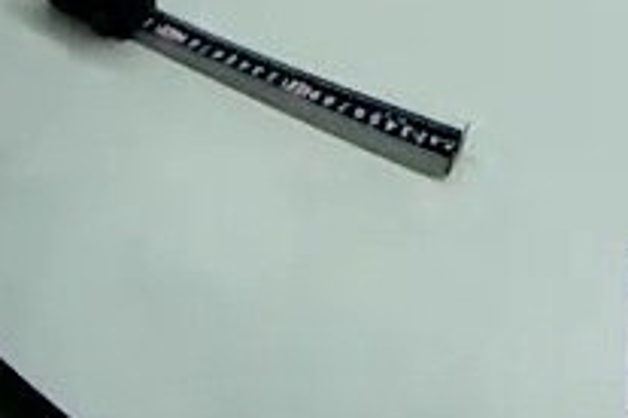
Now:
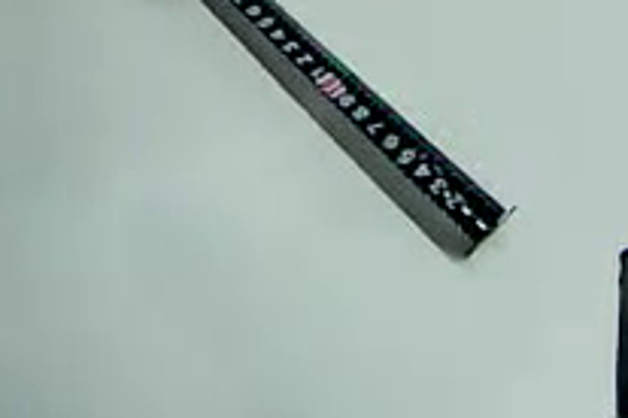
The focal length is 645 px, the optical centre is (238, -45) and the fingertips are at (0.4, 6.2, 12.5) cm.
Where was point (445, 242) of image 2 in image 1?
[427, 169]
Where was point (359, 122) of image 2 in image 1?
[331, 107]
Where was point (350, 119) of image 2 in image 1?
[323, 107]
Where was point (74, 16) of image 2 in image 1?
[63, 100]
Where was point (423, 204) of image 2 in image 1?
[401, 149]
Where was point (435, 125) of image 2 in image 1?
[384, 90]
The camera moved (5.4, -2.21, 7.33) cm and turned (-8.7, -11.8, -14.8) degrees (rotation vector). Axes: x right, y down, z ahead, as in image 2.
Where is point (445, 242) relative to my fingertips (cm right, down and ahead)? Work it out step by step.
In image 1: (427, 169)
Lens distortion: too large to triangulate
Estimated depth ≈ 24.3 cm
Right of the camera ≈ 8.7 cm
Down from the camera ≈ 12.1 cm
From the fingertips = (right, down, depth) - fingertips = (8.7, 12.1, 24.3) - (0.4, 6.2, 12.5) = (8.3, 5.9, 11.8) cm
If I closed now, would that point be between the fingertips? no
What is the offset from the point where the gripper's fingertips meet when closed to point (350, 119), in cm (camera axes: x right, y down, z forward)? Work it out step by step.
In image 1: (323, 107)
Lens distortion: small
Without the rotation = (323, 107) rotated by (8.7, 11.8, 14.8) degrees = (428, 46)
Parallax in x = 428 - 350 = 78 px
Pixels from centre = 428 - 238 = 190 px
Depth = (focal length × move right - pixels from centre × move ahead) / parallax = (645 × 5.4 - 190 × 7.33) / 78 = (3483 - 1392.7) / 78 = 2090.3 / 78 = 26.8 cm
Right of the camera ≈ 4.8 cm
Down from the camera ≈ 7.0 cm
From the fingertips = (right, down, depth) - fingertips = (4.8, 7.0, 26.8) - (0.4, 6.2, 12.5) = (4.4, 0.8, 14.3) cm
If I closed now, would that point be between the fingertips? no
